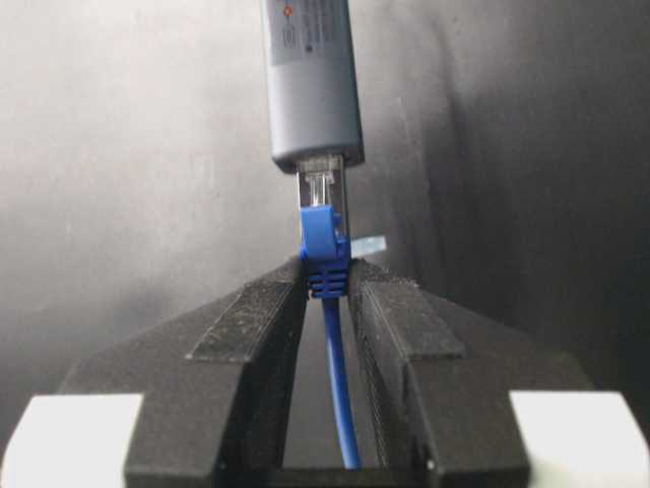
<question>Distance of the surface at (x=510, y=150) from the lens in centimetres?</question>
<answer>23.8 cm or so.</answer>
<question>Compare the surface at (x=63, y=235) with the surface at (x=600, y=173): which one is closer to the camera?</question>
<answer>The surface at (x=600, y=173) is nearer the lens.</answer>
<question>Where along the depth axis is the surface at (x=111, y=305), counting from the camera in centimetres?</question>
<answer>Roughly 25.8 cm from the viewpoint.</answer>
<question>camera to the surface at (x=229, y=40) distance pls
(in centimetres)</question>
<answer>Somewhere near 27.6 cm.</answer>
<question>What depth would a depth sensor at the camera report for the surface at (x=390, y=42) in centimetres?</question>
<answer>The surface at (x=390, y=42) sits about 25.2 cm away.</answer>
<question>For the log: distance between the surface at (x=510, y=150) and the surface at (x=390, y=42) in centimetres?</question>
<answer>It comes to 6.2 cm.</answer>
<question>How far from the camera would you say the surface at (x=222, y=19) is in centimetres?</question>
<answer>27.9 cm from the camera.</answer>
